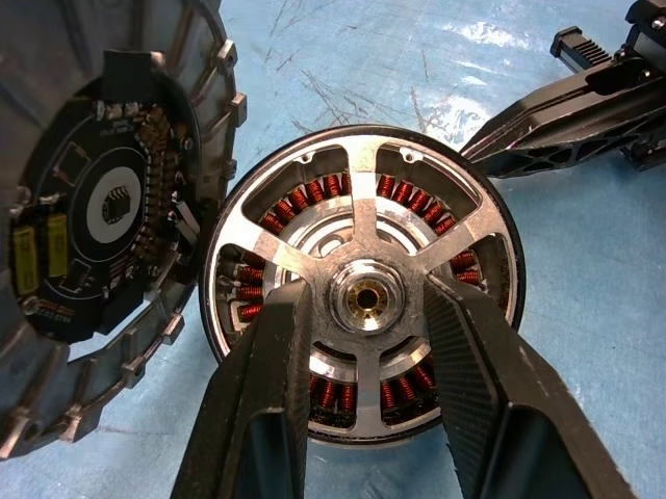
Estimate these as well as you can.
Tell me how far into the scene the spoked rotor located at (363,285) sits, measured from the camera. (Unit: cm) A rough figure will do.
Maybe 10cm.
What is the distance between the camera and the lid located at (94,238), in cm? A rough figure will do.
It's about 9cm away.
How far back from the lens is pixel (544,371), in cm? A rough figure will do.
That's 6cm.
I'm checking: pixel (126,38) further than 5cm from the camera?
Yes
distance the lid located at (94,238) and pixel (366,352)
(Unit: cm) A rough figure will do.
It comes to 7cm.
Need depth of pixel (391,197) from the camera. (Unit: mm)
The depth is 114mm.
